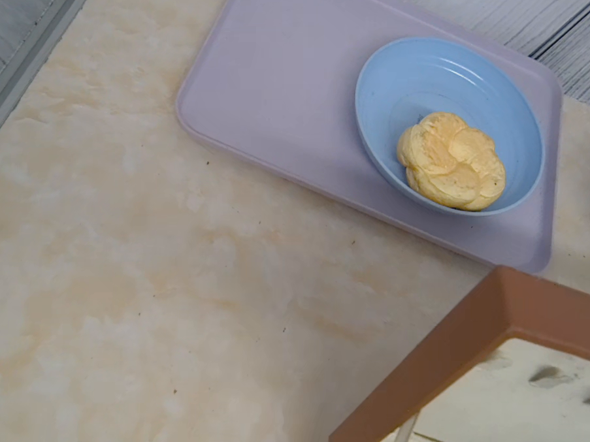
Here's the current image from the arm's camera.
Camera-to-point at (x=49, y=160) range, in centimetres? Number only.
35.2
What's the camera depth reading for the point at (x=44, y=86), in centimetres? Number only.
38.1
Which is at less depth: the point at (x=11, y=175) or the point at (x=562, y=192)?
point at (x=11, y=175)
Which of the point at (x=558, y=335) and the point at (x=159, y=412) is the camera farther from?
point at (x=159, y=412)
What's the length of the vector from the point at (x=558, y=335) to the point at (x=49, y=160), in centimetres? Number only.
36.3
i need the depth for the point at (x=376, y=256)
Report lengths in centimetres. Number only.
39.4
